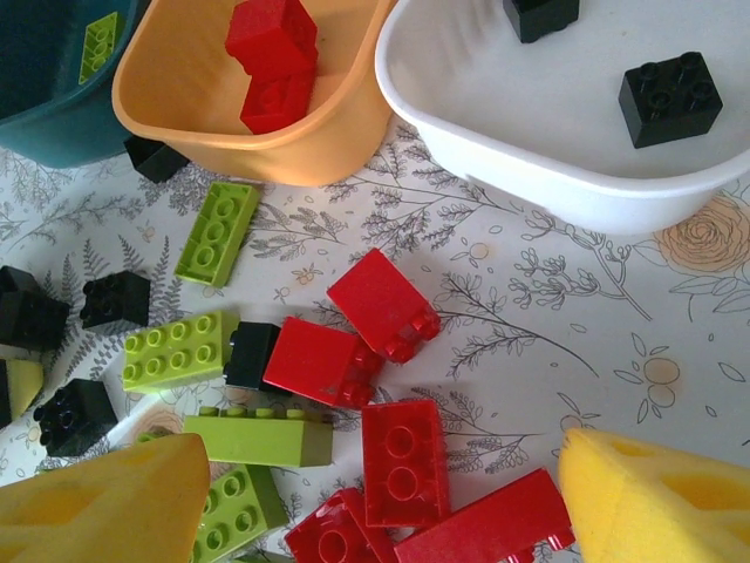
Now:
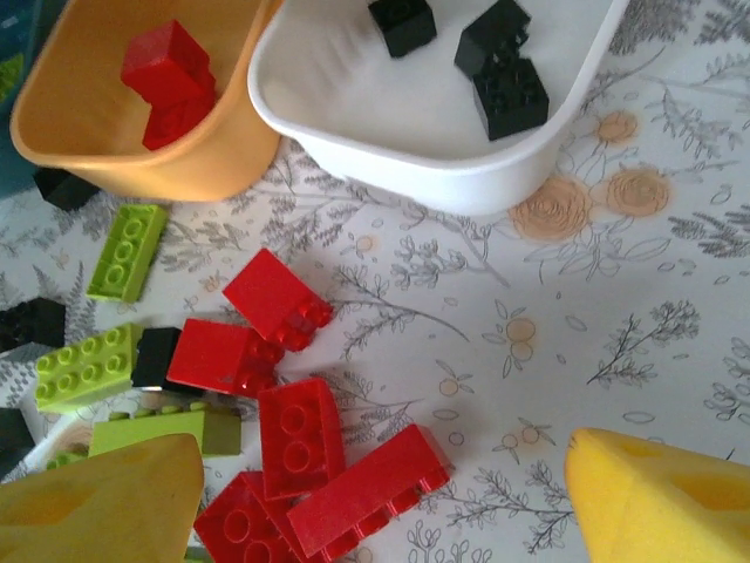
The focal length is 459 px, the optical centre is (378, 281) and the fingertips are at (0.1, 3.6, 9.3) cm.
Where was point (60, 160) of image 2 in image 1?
[163, 133]
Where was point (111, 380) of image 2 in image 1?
[200, 370]
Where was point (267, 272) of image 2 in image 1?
[380, 277]
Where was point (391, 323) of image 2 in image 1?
[507, 344]
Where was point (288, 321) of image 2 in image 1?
[399, 334]
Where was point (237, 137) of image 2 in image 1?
[351, 122]
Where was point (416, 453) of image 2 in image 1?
[545, 504]
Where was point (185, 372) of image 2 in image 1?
[284, 375]
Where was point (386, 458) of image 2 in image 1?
[508, 503]
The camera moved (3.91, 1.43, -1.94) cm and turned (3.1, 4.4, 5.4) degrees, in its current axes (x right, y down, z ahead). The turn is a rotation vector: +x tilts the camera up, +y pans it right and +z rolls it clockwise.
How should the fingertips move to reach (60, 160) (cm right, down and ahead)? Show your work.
Match in image 1: (163, 133)
Lens distortion: small
Without the rotation = (163, 133) rotated by (-3.1, -4.4, -5.4) degrees = (110, 177)
Disparity in x = 110 - 60 = 50 px
Pixels from centre = 110 - 378 = -268 px
Depth = (focal length · move right - pixels from centre · move ahead) / disparity = (459 · 3.91 - (-268) · (-1.94)) / 50 = (1794.69 - 519.92) / 50 = 1274.77 / 50 = 25.5 cm
Right of the camera ≈ -18.0 cm
Down from the camera ≈ -6.8 cm
From the fingertips = (right, down, depth) - fingertips = (-18.0, -6.8, 25.5) - (0.1, 3.6, 9.3) = (-18.1, -10.4, 16.2) cm
Is that point where the fingertips would close? no
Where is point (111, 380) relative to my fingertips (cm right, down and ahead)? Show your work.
Match in image 1: (200, 370)
Lens distortion: small
Without the rotation = (200, 370) rotated by (-3.1, -4.4, -5.4) degrees = (166, 418)
Disparity in x = 166 - 111 = 55 px
Pixels from centre = 166 - 378 = -212 px
Depth = (focal length · move right - pixels from centre · move ahead) / disparity = (459 · 3.91 - (-212) · (-1.94)) / 55 = (1794.69 - 411.28) / 55 = 1383.41 / 55 = 25.2 cm
Right of the camera ≈ -14.9 cm
Down from the camera ≈ 5.5 cm
From the fingertips = (right, down, depth) - fingertips = (-14.9, 5.5, 25.2) - (0.1, 3.6, 9.3) = (-15.0, 1.9, 15.9) cm
Is that point where the fingertips would close? no
